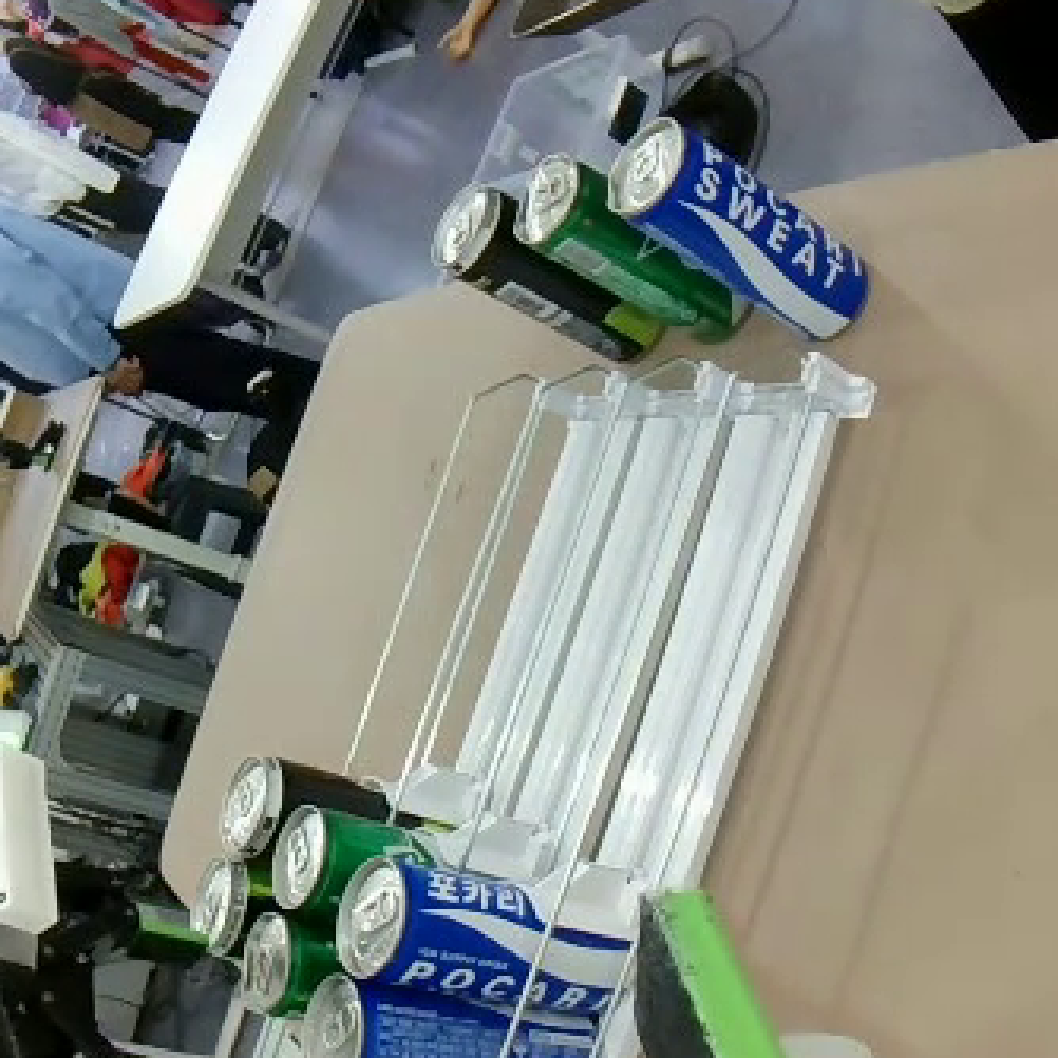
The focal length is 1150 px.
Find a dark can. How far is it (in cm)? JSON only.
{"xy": [479, 248], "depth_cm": 59.9}
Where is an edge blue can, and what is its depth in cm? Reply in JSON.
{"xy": [692, 194], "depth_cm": 48.7}
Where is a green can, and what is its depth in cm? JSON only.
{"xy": [571, 226], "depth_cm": 56.1}
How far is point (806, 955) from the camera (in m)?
0.446
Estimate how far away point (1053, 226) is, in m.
0.431
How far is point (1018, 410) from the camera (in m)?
0.430
